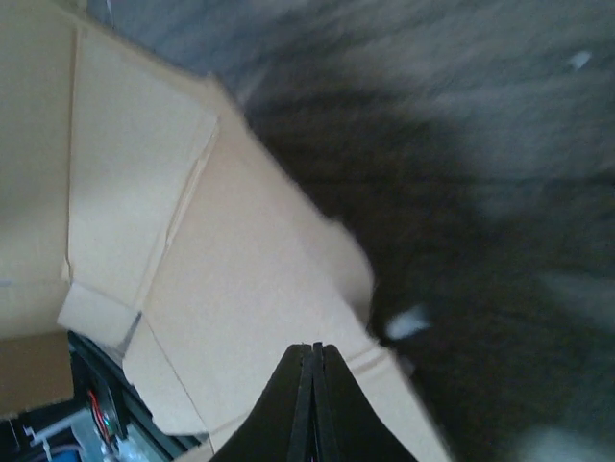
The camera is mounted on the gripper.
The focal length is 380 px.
[request] How far does pixel x=264, y=188 lie from the point of view of this shot? No need to be exact.
[reply] 0.13m
[request] Looking at this photo, what's the depth of pixel x=323, y=128? No need to be exact.
[reply] 0.11m
[request] What's the depth of pixel x=592, y=107 in this frame? No need to be exact.
[reply] 0.07m
[request] Is pixel x=160, y=335 nearer the camera than pixel x=159, y=182, or is it the reverse?
[reply] pixel x=159, y=182
